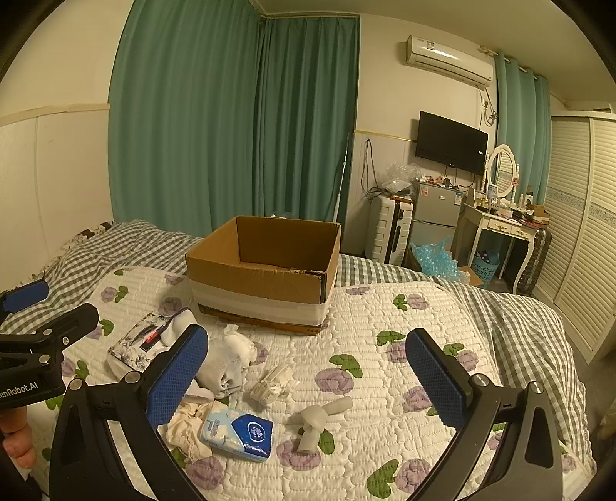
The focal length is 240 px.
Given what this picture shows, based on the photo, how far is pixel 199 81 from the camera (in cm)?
102.0

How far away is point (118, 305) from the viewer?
34.3 cm

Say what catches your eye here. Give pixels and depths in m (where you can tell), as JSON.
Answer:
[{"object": "cream scrunchie", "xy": [188, 424], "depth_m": 0.175}, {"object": "blue pocket-tissue pack", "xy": [240, 429], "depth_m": 0.188}, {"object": "quilt", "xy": [404, 331]}, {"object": "open cardboard box", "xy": [265, 277], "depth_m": 0.304}, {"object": "fridge", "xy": [435, 216], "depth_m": 1.626}, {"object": "floral tissue pack", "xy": [144, 341], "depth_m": 0.242}]

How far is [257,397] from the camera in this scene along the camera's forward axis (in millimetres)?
237

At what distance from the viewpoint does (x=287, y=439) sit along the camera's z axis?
0.685 ft

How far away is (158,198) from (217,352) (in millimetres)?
1102

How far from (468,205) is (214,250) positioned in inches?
84.07

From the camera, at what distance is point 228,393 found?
0.241 metres

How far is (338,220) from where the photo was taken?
218.3 centimetres

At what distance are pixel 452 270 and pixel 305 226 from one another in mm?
1310

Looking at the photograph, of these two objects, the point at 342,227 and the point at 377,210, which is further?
the point at 342,227

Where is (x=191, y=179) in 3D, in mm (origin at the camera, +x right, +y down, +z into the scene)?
(-698, -475, 1242)

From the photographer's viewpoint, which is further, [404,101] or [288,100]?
[288,100]

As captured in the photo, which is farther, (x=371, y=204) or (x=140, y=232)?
(x=371, y=204)

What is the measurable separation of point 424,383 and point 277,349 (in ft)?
0.883

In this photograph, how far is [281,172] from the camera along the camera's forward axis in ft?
6.953

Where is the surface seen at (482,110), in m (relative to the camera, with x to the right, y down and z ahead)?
(1.677, -1.421, 1.463)

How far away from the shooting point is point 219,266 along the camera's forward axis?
0.310 metres
